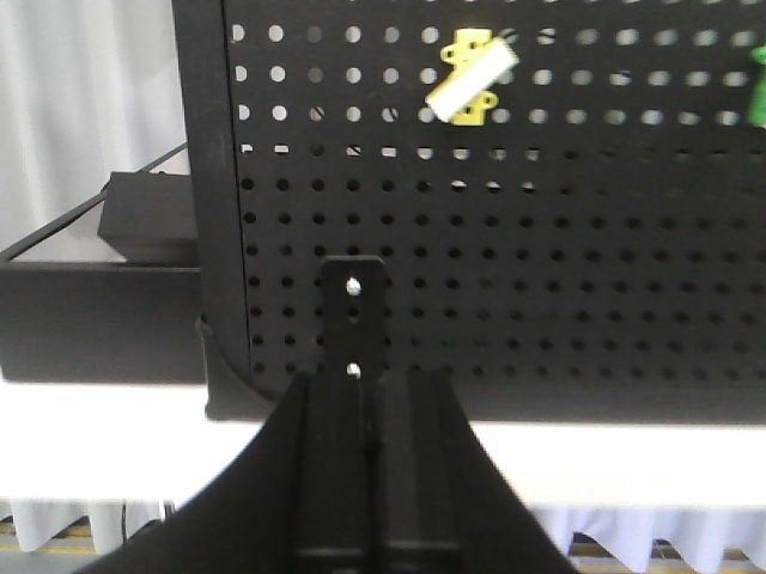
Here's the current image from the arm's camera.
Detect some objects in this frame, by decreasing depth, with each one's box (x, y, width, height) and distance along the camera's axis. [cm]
- black metal bracket: [0, 146, 206, 238]; 32.6 cm
- black perforated panel: [225, 0, 541, 390]; 27.1 cm
- green plastic part: [748, 45, 18, 82]; 24.8 cm
- yellow plastic part: [440, 29, 59, 97]; 23.7 cm
- white rectangular block: [426, 38, 93, 84]; 23.5 cm

